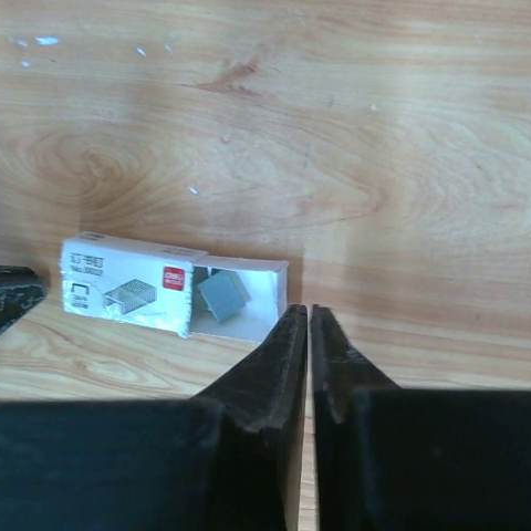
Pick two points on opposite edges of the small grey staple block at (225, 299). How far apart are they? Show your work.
Physical size ≈ 1.8 cm
Endpoints: (212, 275), (234, 315)
Size in the image = sqrt((234 - 212)^2 + (315 - 275)^2) = 46 px
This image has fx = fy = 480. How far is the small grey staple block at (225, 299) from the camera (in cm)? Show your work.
Depth = focal length * physical size / size in the image = 480 * 1.8 / 46 = 18.8 cm
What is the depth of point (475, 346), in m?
0.185
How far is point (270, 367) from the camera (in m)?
0.094
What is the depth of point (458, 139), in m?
0.166
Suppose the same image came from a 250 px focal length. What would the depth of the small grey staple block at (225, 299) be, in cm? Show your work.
Depth = focal length * physical size / size in the image = 250 * 1.8 / 46 = 9.8 cm
